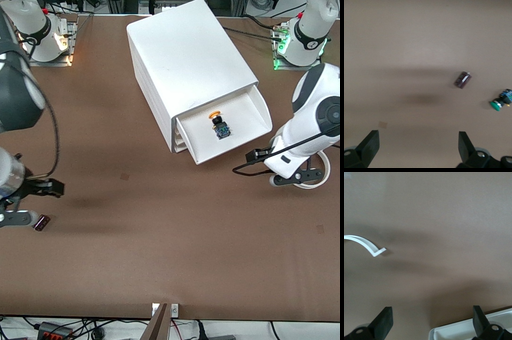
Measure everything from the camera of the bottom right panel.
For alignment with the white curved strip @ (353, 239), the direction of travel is left.
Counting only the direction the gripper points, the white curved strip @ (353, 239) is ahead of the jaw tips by 16.4 cm.
